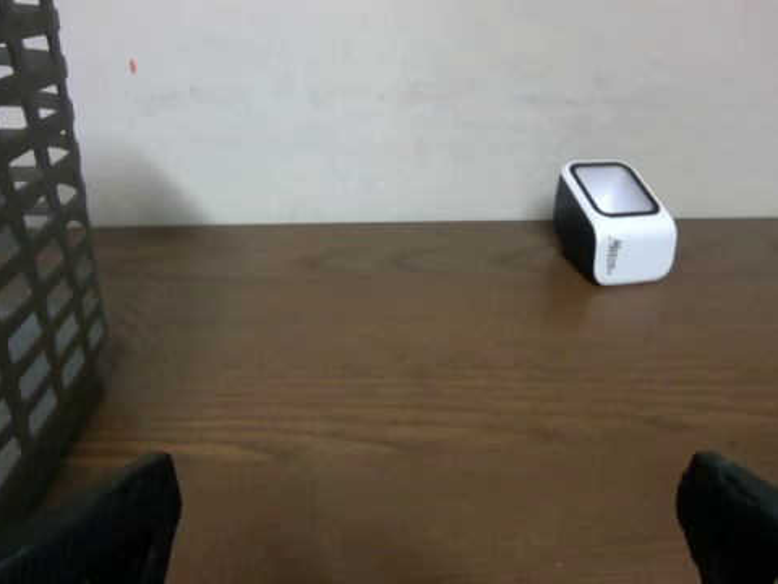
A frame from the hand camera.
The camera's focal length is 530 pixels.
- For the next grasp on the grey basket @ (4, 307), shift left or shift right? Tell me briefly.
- Going by the photo, left.
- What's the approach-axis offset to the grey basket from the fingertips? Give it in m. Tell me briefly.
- 0.138 m in the pointing direction.
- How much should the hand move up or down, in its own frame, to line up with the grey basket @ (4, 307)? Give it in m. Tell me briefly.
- The gripper should go 0.037 m down.
